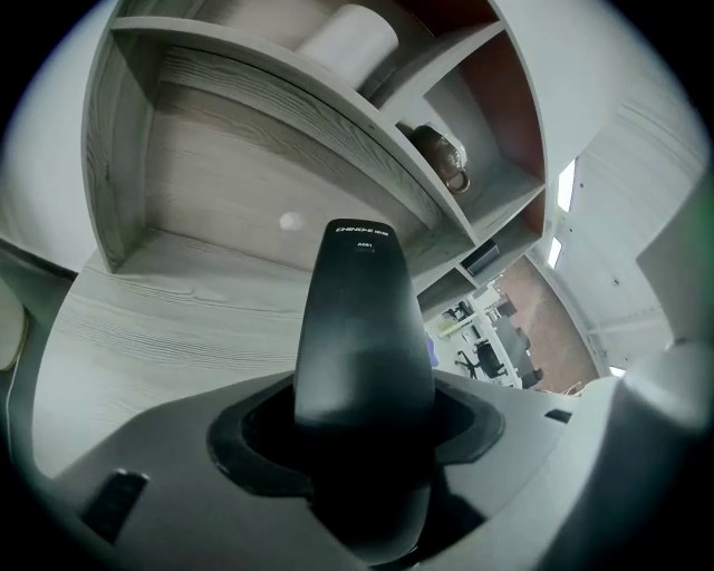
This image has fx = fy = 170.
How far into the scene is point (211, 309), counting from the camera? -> ~22.9 cm
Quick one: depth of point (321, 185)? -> ~28.5 cm
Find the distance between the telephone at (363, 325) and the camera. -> ~8.5 cm
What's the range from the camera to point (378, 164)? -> ~25.9 cm
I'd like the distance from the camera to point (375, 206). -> ~34.8 cm
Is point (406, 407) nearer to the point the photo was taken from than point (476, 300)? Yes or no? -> yes
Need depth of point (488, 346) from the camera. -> ~189.2 cm
